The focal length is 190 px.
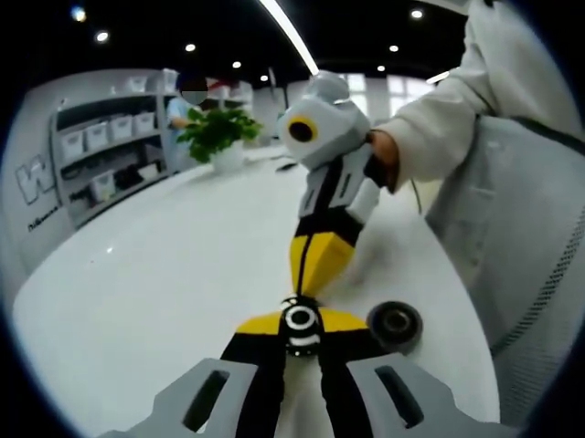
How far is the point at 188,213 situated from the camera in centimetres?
37.9

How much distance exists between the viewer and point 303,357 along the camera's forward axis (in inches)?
4.32

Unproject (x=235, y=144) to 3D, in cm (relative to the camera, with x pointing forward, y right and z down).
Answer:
(72.4, -25.4, -32.7)

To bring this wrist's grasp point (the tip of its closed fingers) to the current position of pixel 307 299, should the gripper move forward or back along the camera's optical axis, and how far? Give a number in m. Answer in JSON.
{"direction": "forward", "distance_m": 0.021}

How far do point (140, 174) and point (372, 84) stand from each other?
5209 millimetres

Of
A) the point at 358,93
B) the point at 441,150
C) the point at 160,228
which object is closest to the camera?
the point at 441,150

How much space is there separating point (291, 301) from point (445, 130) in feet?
0.868

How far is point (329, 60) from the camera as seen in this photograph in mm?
3309

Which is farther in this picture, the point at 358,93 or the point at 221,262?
the point at 358,93

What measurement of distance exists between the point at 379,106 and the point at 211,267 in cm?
521.0

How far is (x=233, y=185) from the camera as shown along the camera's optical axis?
0.542 metres

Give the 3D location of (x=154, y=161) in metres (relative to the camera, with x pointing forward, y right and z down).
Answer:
(2.153, -2.058, -0.911)

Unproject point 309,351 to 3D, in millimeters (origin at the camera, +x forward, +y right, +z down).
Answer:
(104, 8, 82)

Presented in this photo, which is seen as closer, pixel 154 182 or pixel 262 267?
pixel 262 267

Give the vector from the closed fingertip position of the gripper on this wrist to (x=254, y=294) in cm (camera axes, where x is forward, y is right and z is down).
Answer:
(5.3, -4.3, 0.7)

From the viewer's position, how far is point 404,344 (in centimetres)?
9.0

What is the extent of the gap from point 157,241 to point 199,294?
18.7cm

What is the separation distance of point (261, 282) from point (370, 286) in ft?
0.340

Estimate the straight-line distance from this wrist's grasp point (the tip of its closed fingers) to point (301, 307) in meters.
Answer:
0.012

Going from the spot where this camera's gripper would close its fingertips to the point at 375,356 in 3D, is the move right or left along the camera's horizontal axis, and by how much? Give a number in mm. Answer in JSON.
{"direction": "right", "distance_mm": 27}

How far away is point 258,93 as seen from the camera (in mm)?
4126

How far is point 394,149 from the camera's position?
17.7cm

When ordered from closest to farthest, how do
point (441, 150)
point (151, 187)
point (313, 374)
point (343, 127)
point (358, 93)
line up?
point (313, 374)
point (343, 127)
point (441, 150)
point (151, 187)
point (358, 93)

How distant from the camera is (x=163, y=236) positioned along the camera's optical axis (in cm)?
29.4

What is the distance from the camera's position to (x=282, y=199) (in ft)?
1.264

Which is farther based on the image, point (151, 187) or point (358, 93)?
point (358, 93)

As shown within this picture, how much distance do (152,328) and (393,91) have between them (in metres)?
5.560
